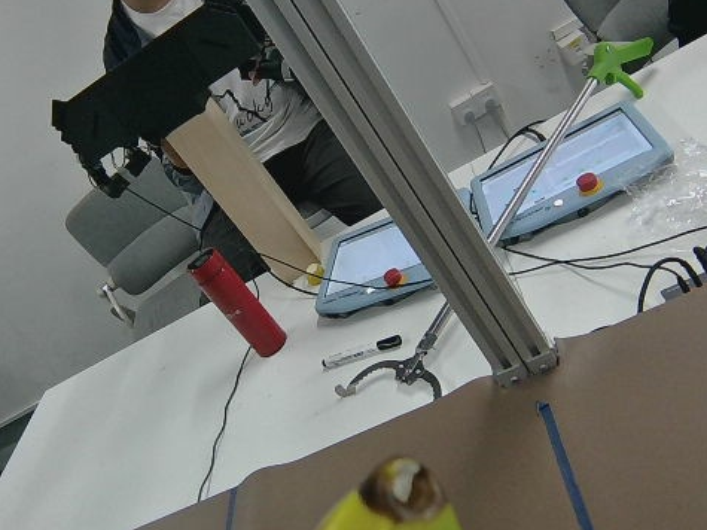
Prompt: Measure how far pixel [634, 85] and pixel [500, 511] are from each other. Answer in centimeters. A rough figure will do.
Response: 85 centimeters

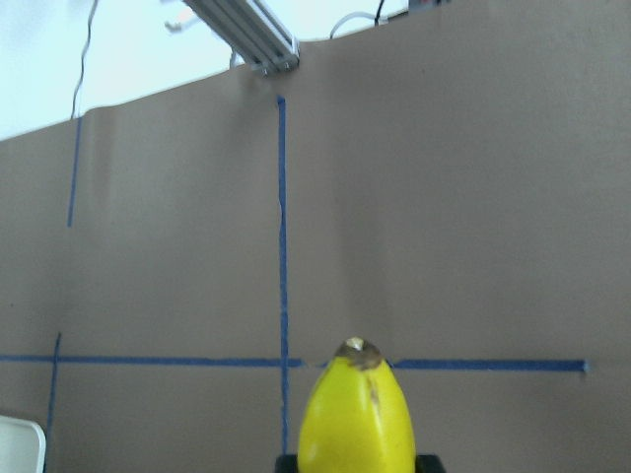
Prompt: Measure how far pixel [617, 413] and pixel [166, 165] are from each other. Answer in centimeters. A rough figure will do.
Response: 61 centimeters

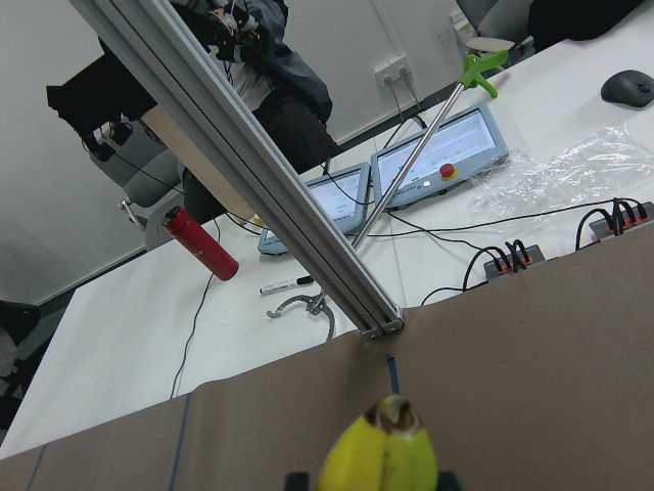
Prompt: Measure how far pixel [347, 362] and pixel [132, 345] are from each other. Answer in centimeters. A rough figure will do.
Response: 77 centimeters

